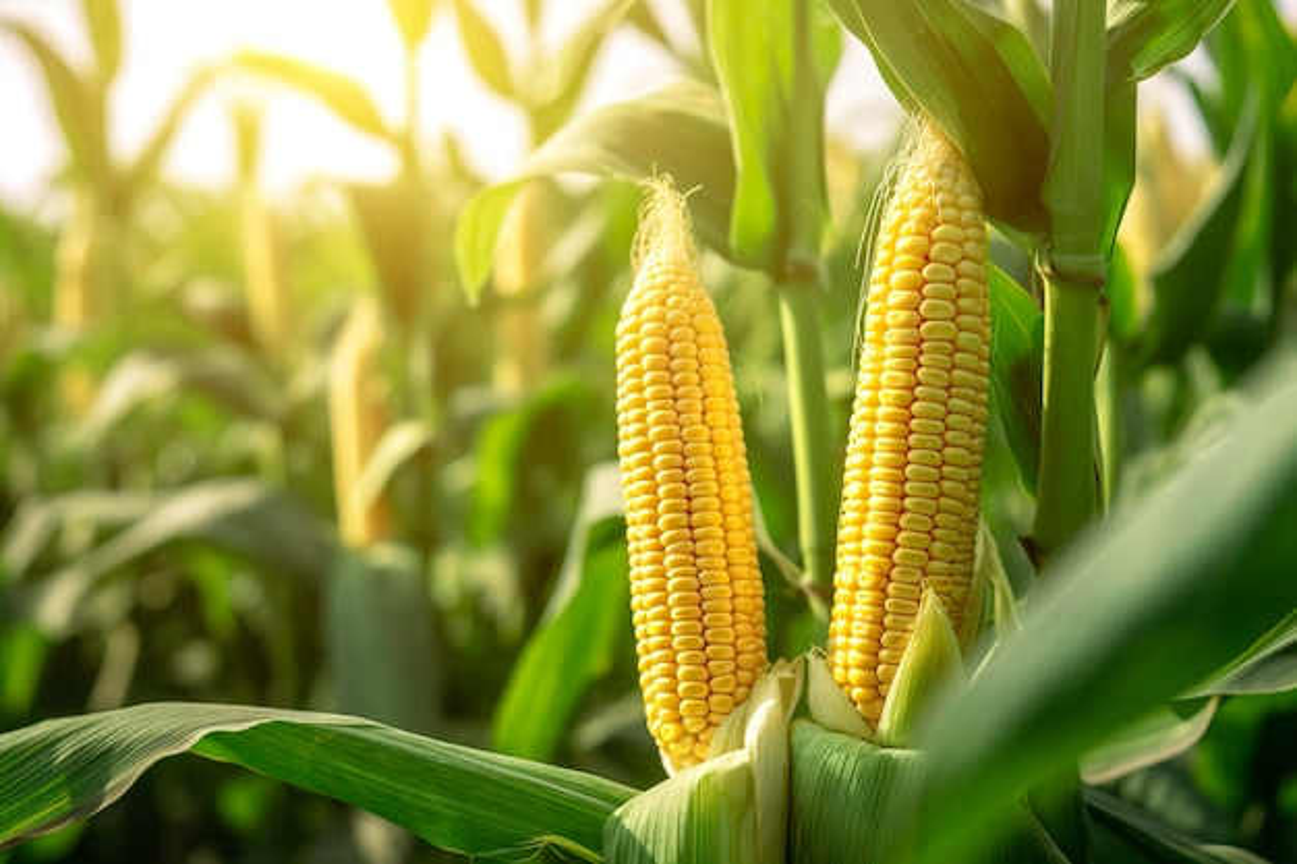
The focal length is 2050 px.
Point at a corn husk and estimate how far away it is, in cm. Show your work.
Location: (920, 674)
Endpoints: (894, 746), (943, 603)
Size in the image = √((943 - 894)² + (746 - 603)²) = 151 px
Actual size ≈ 4.3 cm
Distance = focal length · actual size / size in the image = 2050 · 4.3 / 151 = 58.4 cm
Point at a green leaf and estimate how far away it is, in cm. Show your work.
Location: (193, 523)
Endpoints: (23, 599), (311, 514)
Size in the image = √((311 - 23)² + (599 - 514)²) = 300 px
Actual size ≈ 16.8 cm
Distance = focal length · actual size / size in the image = 2050 · 16.8 / 300 = 114.8 cm
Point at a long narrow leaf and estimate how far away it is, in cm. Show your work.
Location: (570, 626)
Endpoints: (525, 755), (616, 467)
Size in the image = √((616 - 525)² + (755 - 467)²) = 302 px
Actual size ≈ 13.1 cm
Distance = focal length · actual size / size in the image = 2050 · 13.1 / 302 = 88.9 cm
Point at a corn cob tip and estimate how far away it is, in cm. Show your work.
Location: (664, 226)
Endpoints: (664, 175), (664, 257)
Size in the image = 257 - 175 = 82 px
Actual size ≈ 2.7 cm
Distance = focal length · actual size / size in the image = 2050 · 2.7 / 82 = 67.5 cm
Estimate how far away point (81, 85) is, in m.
1.534
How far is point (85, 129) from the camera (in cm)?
153.6
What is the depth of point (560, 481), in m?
1.309
